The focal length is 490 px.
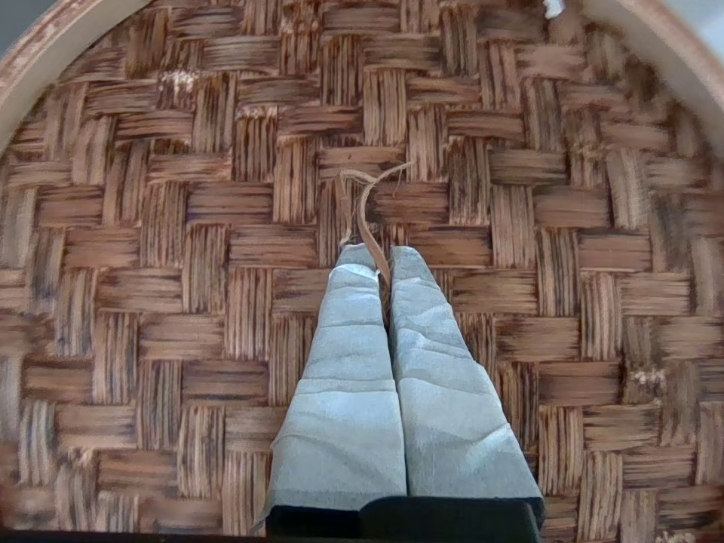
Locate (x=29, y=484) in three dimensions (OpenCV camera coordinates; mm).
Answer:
(-109, 69, 153)

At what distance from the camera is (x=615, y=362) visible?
0.166m

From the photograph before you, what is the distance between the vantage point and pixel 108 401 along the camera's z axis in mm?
159

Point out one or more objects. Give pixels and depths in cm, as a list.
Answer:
- lid (154, 227): 16.8 cm

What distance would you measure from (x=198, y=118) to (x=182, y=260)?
5.3 cm

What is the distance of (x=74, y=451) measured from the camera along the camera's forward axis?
156 millimetres

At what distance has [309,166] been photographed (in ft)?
0.569

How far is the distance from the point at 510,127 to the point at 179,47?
0.124 metres

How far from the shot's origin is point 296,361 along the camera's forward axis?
0.526ft

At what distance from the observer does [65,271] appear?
16.6 centimetres

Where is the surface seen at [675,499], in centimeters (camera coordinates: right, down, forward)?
(9.9, 7.2, 15.9)

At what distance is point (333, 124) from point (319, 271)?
53 mm

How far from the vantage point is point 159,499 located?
153 millimetres

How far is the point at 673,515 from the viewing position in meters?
0.158

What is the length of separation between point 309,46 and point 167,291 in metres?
0.102
